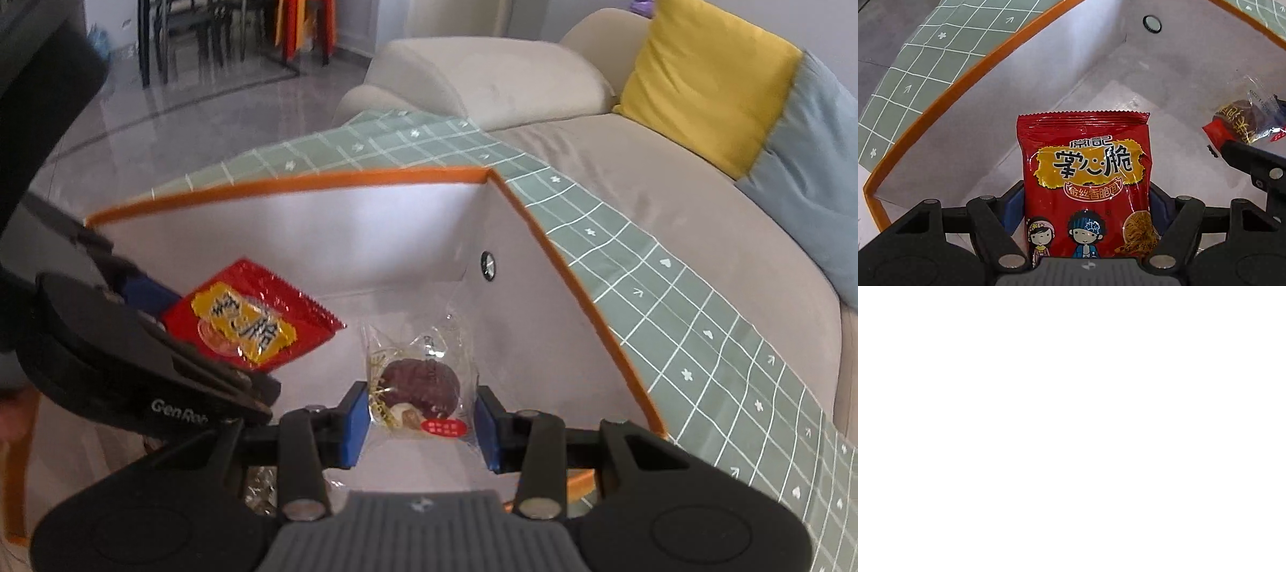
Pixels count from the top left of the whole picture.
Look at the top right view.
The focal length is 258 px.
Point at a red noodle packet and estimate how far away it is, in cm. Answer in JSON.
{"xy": [1085, 188], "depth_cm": 13.1}
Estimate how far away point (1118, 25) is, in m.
0.267
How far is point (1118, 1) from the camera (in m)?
0.232
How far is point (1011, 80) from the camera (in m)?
0.181
